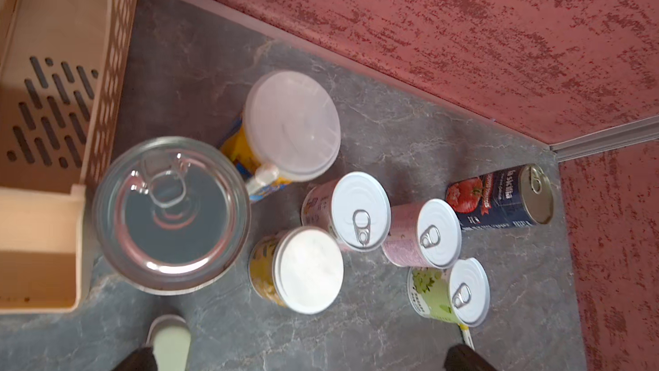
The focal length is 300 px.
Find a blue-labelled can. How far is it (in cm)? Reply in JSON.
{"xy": [173, 213], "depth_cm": 17.8}
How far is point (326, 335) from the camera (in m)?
0.328
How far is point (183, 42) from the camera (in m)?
0.311
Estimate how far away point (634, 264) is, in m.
0.580
